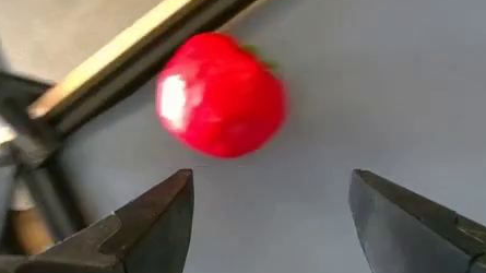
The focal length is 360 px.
For a two-finger grasp, how wide is the round glossy red toy fruit?
=> 67mm, roughly.
